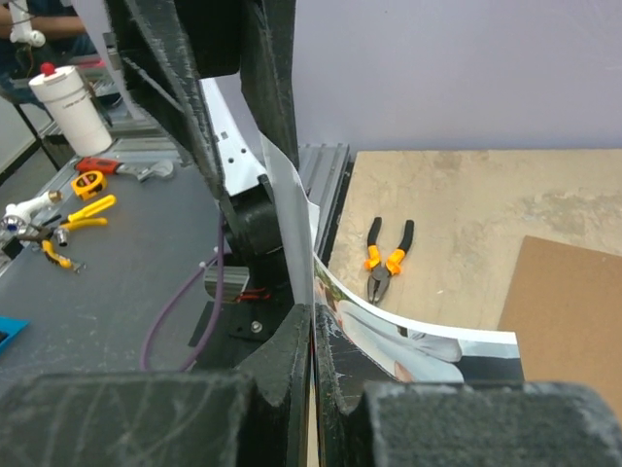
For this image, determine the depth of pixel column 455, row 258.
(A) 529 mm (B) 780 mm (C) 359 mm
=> A
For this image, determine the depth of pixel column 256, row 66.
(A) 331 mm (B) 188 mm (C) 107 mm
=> B
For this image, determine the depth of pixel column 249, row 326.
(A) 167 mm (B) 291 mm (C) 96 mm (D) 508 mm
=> D
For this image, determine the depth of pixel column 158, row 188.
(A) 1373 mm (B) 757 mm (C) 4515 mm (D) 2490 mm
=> B
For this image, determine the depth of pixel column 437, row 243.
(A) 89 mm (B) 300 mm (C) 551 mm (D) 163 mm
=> C
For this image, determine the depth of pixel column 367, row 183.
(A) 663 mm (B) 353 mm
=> A
